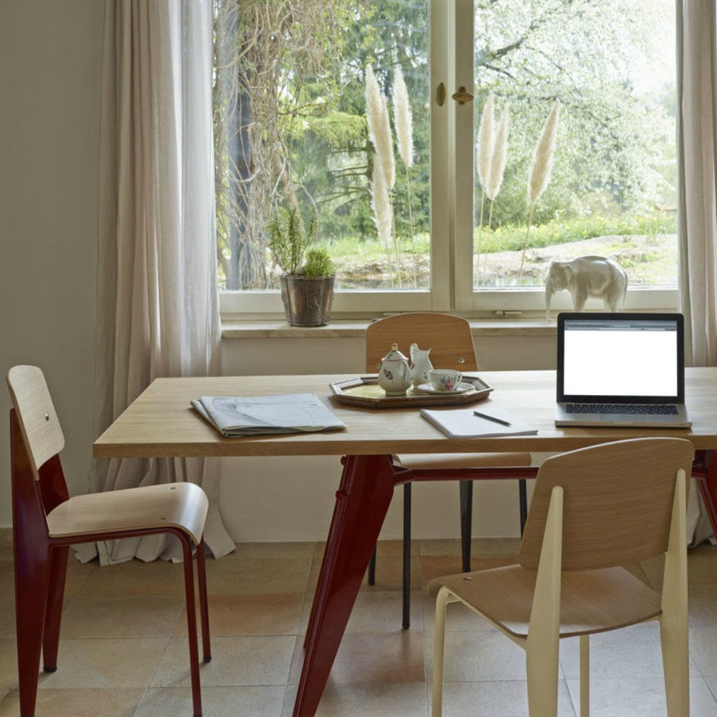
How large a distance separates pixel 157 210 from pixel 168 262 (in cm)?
17

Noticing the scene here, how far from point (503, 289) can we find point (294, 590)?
4.20 feet

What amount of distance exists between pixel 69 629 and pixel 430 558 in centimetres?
116

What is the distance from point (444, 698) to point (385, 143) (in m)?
1.89

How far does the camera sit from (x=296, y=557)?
10.8 feet

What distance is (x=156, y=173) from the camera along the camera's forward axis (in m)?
3.16

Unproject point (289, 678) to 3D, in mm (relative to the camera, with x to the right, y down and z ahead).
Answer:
(-170, 780, 2436)

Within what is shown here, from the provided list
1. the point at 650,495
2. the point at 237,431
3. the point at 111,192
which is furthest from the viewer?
the point at 111,192

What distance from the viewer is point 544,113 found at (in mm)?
3460

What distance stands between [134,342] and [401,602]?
3.82 feet

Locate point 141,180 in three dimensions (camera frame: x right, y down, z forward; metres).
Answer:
(-0.69, -0.57, 3.17)

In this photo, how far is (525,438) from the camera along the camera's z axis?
2031mm

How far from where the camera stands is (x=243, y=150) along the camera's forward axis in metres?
3.45

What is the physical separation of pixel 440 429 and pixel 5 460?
1946mm

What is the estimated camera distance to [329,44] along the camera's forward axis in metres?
3.42

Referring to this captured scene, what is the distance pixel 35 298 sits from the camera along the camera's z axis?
11.0 feet

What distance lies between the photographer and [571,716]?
7.34 feet

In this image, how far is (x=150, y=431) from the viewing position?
213 centimetres

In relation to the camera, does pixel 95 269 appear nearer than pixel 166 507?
No

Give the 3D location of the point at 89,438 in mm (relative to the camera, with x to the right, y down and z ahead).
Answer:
(-920, 275, 3413)

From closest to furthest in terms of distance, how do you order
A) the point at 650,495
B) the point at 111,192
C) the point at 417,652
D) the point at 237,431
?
the point at 650,495, the point at 237,431, the point at 417,652, the point at 111,192

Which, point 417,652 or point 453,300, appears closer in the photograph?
point 417,652

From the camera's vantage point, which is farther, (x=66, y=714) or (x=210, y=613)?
(x=210, y=613)
